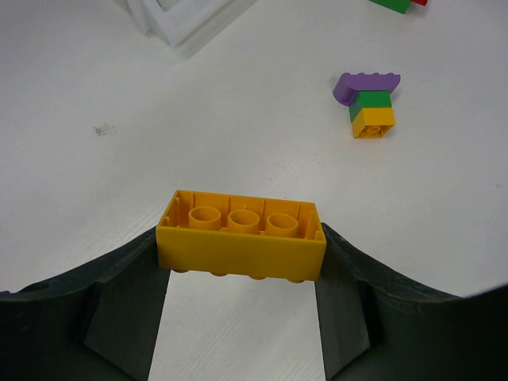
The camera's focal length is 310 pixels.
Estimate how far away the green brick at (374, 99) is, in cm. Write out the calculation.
Real size: about 4.1 cm
Edges: (349, 108), (389, 94)
Size in the image = sqrt((389 - 349)^2 + (108 - 94)^2) = 42 px
Depth = focal length * real size / size in the image = 310 * 4.1 / 42 = 30.3 cm
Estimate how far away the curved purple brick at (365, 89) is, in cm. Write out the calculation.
Real size: about 5.9 cm
Edges: (334, 89), (394, 89)
Size in the image = 394 - 334 = 60 px
Depth = focal length * real size / size in the image = 310 * 5.9 / 60 = 30.5 cm
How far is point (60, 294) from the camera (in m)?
0.066
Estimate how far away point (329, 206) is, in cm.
30.8
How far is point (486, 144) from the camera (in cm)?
33.6
